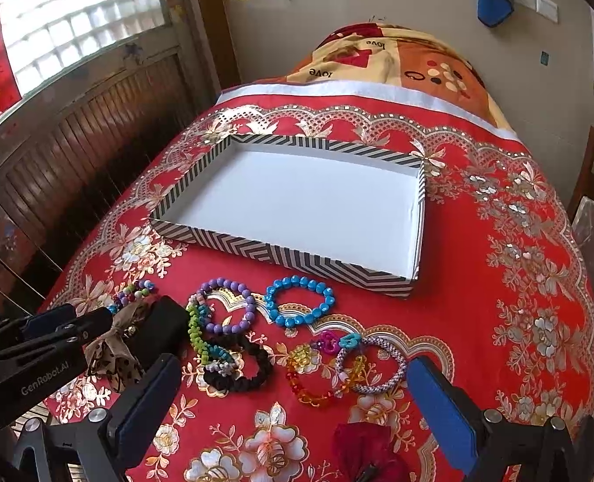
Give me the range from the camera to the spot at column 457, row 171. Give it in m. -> Roughly 0.400 meters.
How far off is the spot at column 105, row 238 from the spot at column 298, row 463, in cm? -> Somewhere around 42.9 centimeters.
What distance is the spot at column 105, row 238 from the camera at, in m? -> Roughly 0.373 meters.
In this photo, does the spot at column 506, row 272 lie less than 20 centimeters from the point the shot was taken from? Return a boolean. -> False
